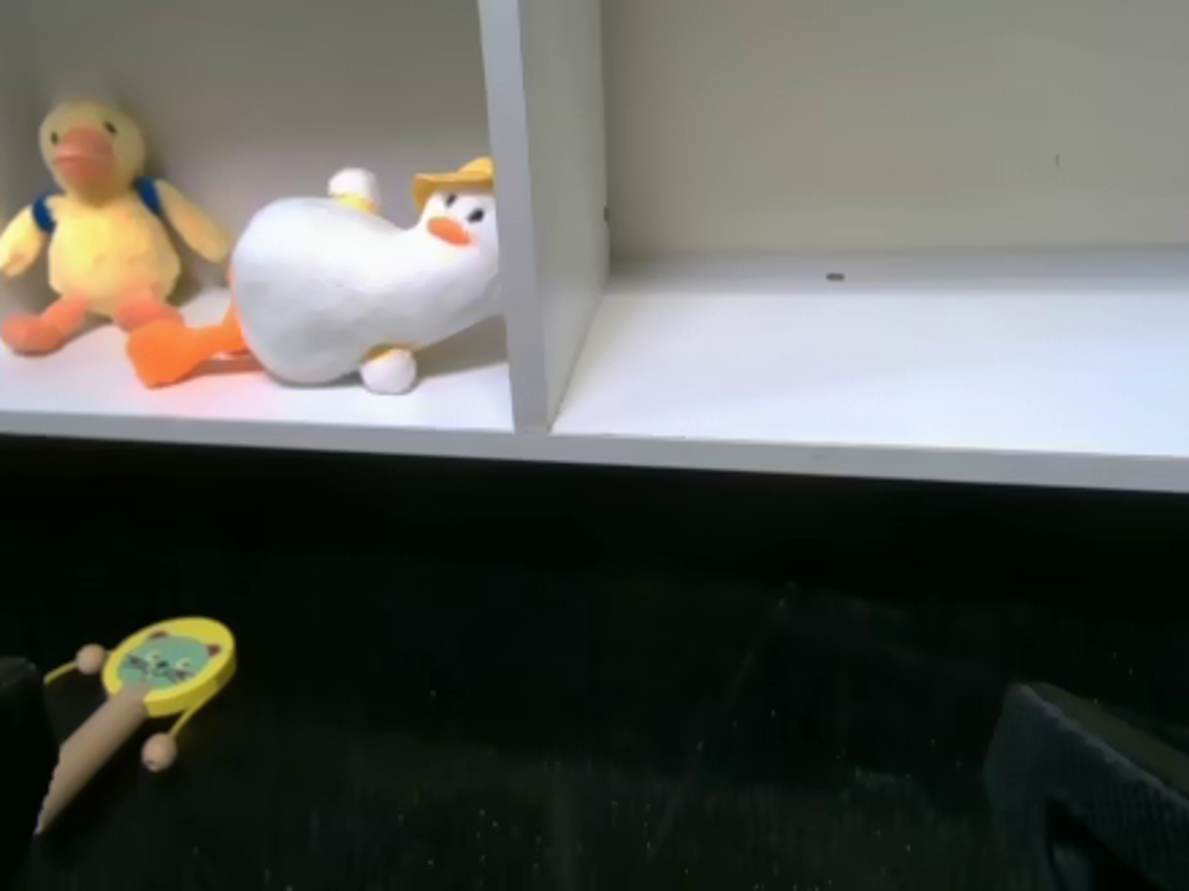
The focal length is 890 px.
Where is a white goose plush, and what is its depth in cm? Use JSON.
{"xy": [361, 291], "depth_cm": 34.3}
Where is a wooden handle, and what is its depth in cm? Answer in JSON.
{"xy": [120, 713], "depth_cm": 31.5}
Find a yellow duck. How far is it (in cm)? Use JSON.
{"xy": [115, 258], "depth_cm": 44.8}
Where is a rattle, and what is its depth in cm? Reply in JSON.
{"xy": [163, 670], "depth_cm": 33.7}
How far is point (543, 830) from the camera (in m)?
0.276
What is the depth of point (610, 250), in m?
0.490
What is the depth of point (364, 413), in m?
0.348
